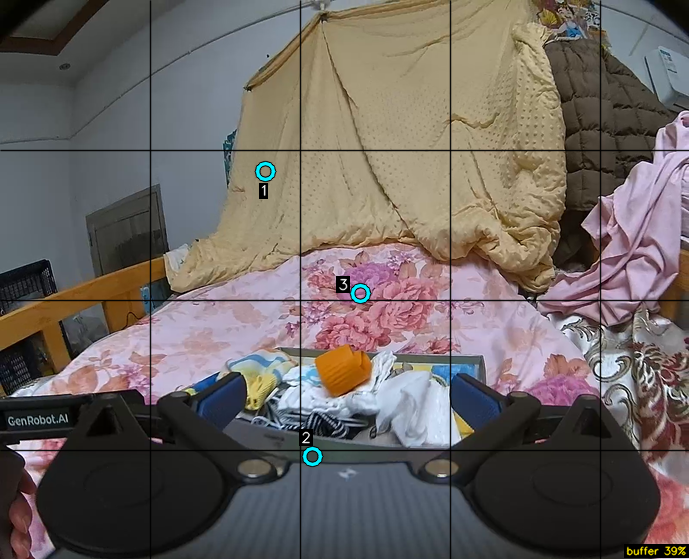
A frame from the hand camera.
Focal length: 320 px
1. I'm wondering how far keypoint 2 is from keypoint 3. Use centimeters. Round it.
I'd say 47 cm.
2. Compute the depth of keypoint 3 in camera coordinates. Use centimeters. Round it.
Approximately 70 cm.
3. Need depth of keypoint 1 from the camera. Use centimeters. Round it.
The depth is 111 cm.
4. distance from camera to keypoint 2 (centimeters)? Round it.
Looks like 26 cm.
